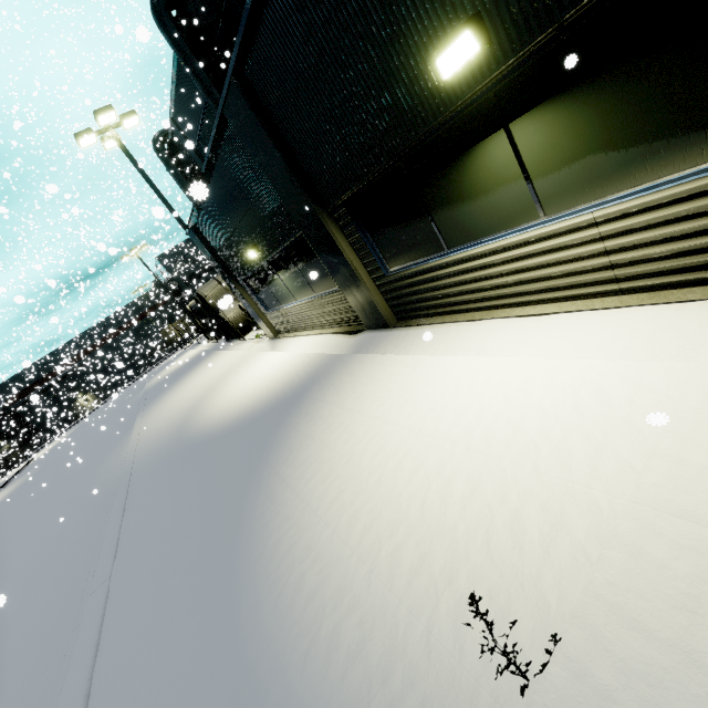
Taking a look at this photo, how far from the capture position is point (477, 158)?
408cm

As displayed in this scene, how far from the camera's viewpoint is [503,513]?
240cm

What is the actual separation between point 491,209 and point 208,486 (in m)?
5.73

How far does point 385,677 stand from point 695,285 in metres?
4.08

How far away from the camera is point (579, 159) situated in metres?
3.39

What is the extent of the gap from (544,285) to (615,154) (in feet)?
5.05

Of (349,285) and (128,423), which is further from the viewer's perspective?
(128,423)

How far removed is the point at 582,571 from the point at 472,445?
1269 millimetres

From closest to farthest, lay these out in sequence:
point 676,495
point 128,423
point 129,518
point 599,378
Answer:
point 676,495 → point 599,378 → point 129,518 → point 128,423

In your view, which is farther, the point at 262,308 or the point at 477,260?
the point at 262,308

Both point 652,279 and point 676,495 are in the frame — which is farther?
point 652,279

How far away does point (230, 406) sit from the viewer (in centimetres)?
895

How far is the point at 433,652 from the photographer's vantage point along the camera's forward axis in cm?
198

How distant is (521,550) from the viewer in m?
2.14

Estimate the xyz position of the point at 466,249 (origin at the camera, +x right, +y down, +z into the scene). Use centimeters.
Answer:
(156, -146, 493)

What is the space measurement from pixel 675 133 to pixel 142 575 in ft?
23.6

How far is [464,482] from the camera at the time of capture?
2830 millimetres

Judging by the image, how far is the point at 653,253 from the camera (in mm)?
3354

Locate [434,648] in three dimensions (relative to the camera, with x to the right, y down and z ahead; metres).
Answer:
(0.45, 1.66, 1.99)

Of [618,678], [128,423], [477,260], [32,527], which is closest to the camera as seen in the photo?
[618,678]

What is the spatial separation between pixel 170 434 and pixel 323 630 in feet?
30.6

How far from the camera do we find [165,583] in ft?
13.4

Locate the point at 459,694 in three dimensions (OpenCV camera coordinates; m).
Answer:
(0.53, 1.69, 1.76)
